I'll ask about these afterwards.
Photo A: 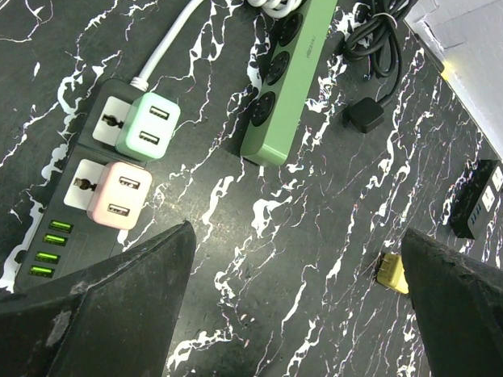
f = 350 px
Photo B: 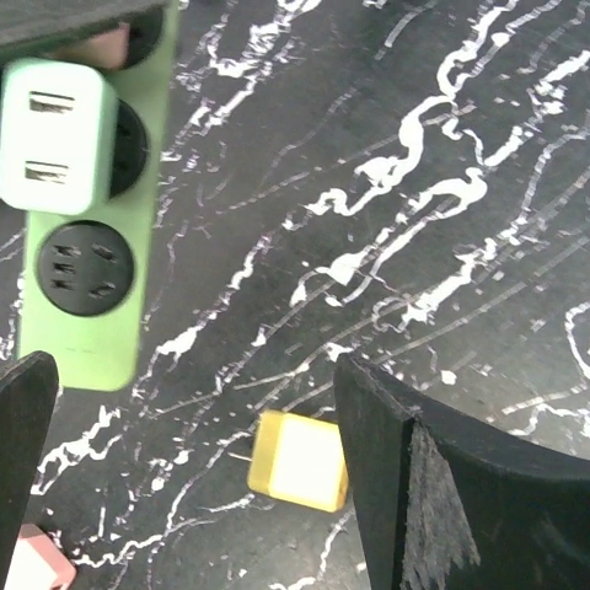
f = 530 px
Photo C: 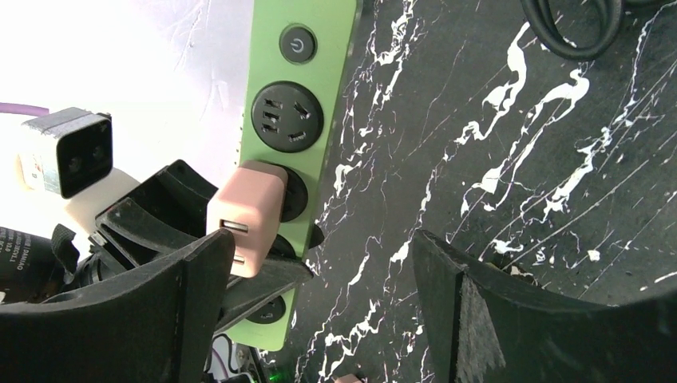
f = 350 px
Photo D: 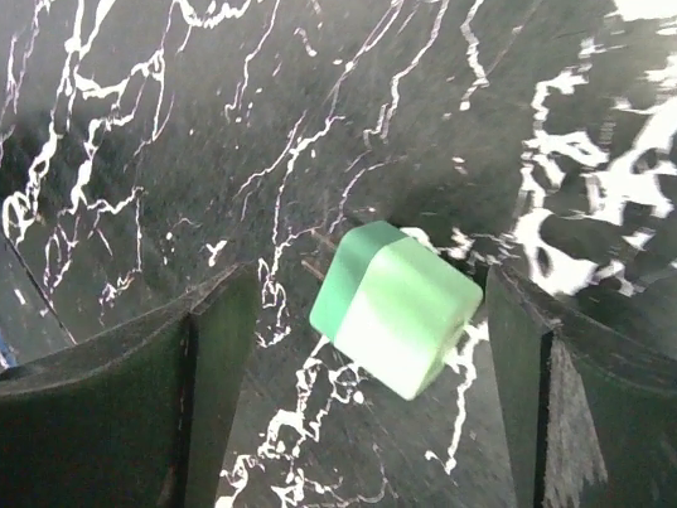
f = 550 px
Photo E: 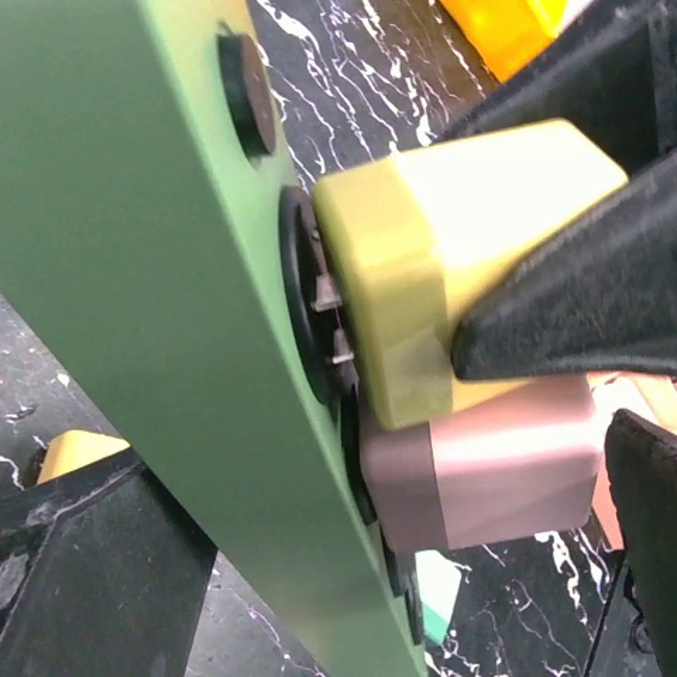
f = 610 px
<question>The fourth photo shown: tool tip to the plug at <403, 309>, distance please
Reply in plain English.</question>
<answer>Measured from the fingertips, the plug at <403, 309> is 2.6 cm away.</answer>
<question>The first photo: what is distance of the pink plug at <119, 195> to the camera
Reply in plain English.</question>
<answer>The camera's distance to the pink plug at <119, 195> comes out to 21.5 cm.</answer>
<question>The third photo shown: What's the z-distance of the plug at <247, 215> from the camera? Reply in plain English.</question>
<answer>The plug at <247, 215> appears at a camera distance of 15.6 cm.</answer>
